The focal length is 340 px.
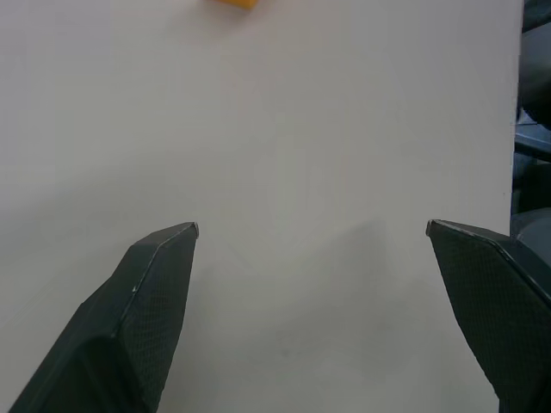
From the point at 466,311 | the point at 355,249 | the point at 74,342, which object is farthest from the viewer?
the point at 355,249

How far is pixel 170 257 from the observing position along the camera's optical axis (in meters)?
0.077

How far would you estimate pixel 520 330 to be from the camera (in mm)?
63

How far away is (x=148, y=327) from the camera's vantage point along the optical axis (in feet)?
0.213

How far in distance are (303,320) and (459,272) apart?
47mm

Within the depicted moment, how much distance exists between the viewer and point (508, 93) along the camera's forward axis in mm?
154

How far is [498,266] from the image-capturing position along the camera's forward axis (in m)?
0.070

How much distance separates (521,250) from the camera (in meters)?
0.070

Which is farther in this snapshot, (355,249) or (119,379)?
(355,249)

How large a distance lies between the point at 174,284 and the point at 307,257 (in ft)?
0.164

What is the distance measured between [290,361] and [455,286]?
0.050m

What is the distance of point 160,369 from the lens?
0.224 feet

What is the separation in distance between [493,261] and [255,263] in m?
0.066

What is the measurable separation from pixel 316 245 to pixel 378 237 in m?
0.022

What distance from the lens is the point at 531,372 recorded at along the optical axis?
61 mm

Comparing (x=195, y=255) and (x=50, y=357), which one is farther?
(x=195, y=255)

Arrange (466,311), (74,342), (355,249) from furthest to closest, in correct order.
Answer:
1. (355,249)
2. (466,311)
3. (74,342)

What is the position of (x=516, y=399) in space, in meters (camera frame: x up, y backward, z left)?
(-0.036, -0.063, -0.045)

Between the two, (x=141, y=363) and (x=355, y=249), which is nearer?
(x=141, y=363)

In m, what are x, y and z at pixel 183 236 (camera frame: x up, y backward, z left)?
(-0.007, -0.089, 0.024)

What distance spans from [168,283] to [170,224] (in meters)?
0.035

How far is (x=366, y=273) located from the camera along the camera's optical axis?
111 mm

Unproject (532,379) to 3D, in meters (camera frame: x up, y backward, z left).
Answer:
(-0.031, -0.060, -0.046)
